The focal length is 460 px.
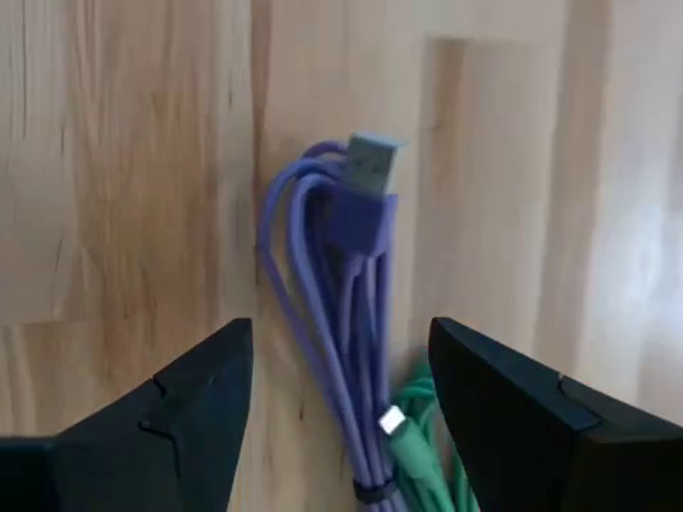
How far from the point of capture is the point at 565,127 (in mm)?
147

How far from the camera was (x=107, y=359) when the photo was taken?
0.12 metres

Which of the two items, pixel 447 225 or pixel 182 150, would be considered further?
pixel 447 225

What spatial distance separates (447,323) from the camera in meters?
0.10

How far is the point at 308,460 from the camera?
141mm

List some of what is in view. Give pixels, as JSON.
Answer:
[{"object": "purple USB cable", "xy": [342, 327]}, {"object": "green cable", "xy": [427, 425]}]

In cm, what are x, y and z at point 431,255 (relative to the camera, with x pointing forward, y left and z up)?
(14.1, -2.7, 0.0)

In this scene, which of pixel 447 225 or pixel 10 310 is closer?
pixel 10 310

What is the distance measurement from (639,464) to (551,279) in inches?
4.40

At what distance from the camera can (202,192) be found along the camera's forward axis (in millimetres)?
118

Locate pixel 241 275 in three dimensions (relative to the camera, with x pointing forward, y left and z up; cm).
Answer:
(12.5, 2.8, -0.5)

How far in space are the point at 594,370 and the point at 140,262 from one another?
154 mm

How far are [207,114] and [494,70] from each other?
0.08 metres

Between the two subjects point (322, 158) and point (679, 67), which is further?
point (679, 67)

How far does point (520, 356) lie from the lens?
8.6cm

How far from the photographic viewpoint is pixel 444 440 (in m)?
0.14

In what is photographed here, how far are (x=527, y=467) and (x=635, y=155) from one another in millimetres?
126

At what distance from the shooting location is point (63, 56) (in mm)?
103
